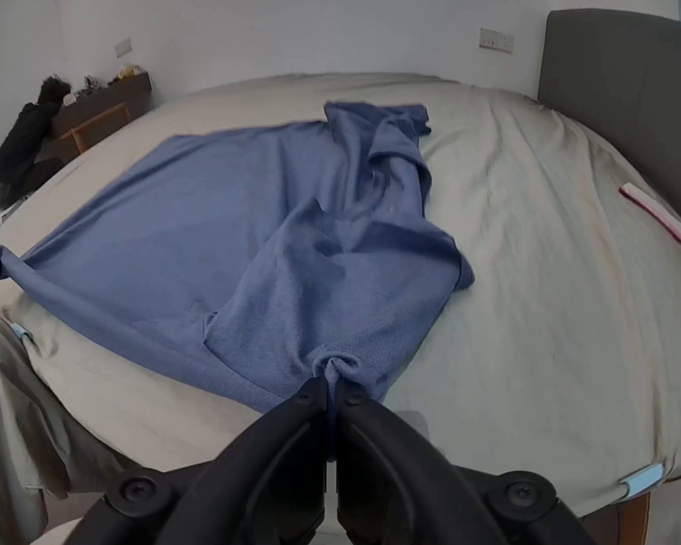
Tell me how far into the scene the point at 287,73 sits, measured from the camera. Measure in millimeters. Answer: The point at 287,73 sits about 1146 mm away.
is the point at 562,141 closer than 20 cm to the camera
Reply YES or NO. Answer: NO
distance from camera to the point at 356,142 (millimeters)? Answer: Around 341 mm.
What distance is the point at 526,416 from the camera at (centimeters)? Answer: The point at 526,416 sits about 13.2 cm away.
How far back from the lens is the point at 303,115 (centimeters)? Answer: I'd say 55.1 cm.
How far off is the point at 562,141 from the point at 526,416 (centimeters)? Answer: Roughly 70.1 cm.
